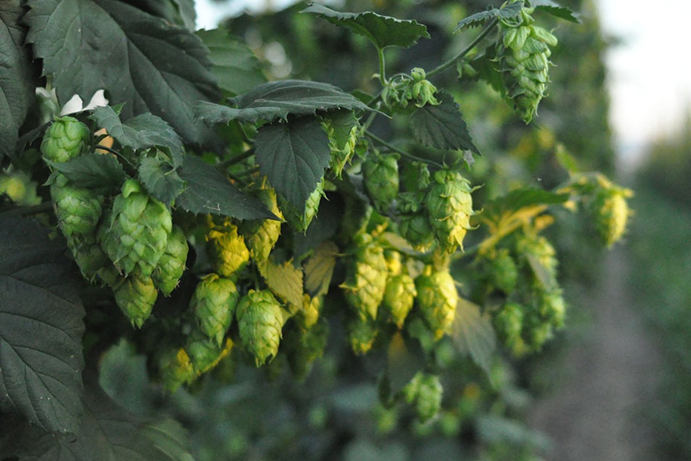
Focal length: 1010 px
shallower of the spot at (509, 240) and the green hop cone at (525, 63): the green hop cone at (525, 63)
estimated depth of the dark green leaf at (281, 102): 0.40 m
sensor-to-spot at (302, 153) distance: 0.40 m
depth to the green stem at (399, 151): 0.45 m
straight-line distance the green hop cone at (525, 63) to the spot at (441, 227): 0.08 m
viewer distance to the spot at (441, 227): 0.43 m
